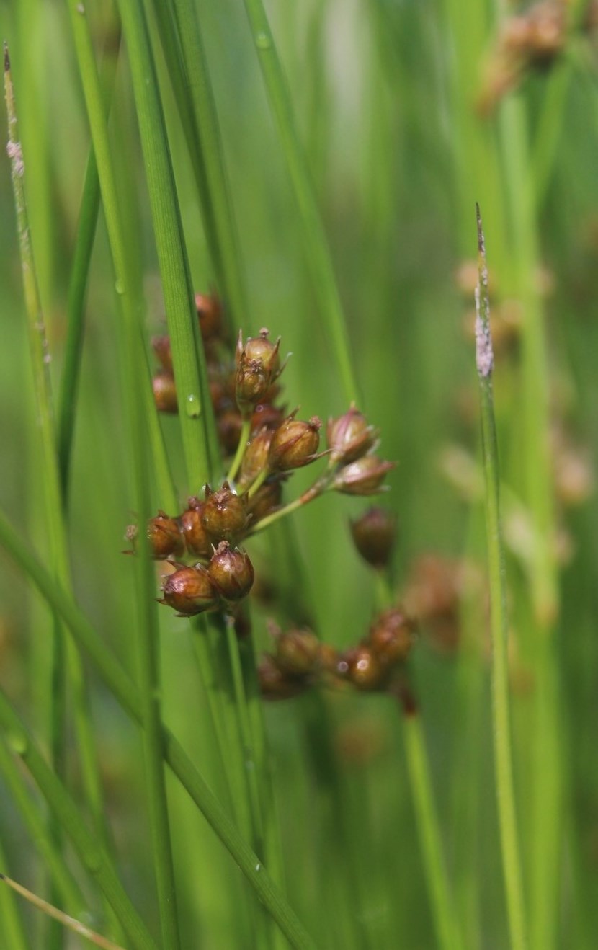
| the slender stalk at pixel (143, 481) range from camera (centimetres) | 6.5 |
